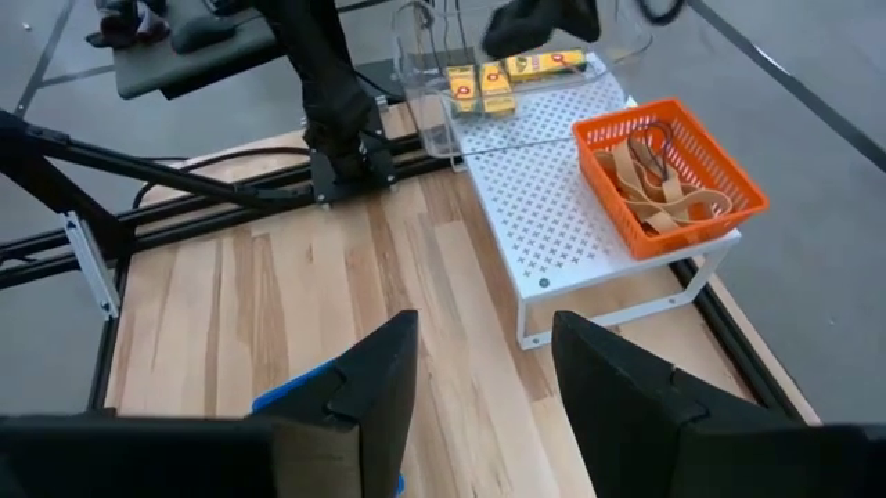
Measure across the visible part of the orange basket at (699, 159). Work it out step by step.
True size ≈ 15.4 cm
Opposite edges: (626, 109), (707, 240)
Apparent size = √((707 - 626)² + (240 - 109)²) = 154 px
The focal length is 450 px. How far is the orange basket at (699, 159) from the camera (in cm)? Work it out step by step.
Distance from the camera = focal length · true size / apparent size = 450 · 15.4 / 154 = 45.0 cm
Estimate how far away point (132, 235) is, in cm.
67.6
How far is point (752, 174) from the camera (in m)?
1.72
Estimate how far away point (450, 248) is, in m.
0.62
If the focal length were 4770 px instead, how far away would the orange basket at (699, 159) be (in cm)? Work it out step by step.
Distance from the camera = focal length · true size / apparent size = 4770 · 15.4 / 154 = 477.0 cm
